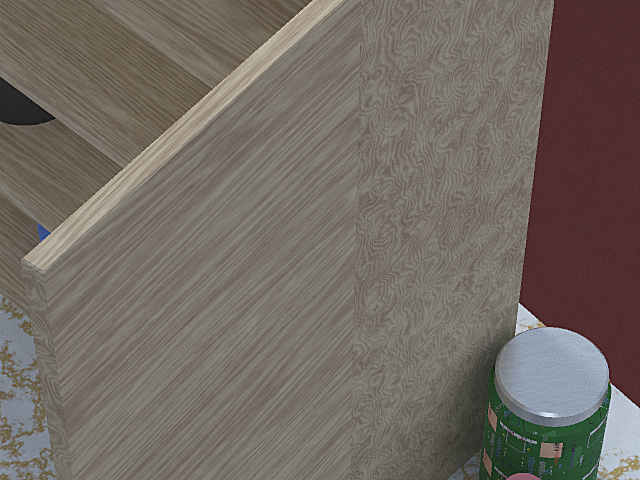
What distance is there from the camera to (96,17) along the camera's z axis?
1.484 metres

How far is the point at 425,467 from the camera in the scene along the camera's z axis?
1538 millimetres

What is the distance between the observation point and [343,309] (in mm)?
1279

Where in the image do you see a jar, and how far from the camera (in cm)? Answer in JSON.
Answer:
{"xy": [546, 407], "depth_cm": 145.1}

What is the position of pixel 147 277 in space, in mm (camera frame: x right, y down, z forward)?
(-86, 19, 1049)

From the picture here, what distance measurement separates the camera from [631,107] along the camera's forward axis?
2841mm

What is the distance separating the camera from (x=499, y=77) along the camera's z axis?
1.282 m

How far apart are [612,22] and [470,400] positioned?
151.1cm

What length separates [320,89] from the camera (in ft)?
3.640

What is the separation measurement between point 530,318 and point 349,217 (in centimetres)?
49.7

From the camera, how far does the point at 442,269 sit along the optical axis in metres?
1.372

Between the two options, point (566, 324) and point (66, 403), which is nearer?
point (66, 403)

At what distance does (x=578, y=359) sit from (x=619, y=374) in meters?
1.082

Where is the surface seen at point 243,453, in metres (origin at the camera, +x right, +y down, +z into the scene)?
(-0.046, 0.128, 1.257)

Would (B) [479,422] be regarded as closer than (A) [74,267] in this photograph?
No

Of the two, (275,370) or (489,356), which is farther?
(489,356)

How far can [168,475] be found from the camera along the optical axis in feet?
3.881

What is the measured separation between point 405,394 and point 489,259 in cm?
11.0
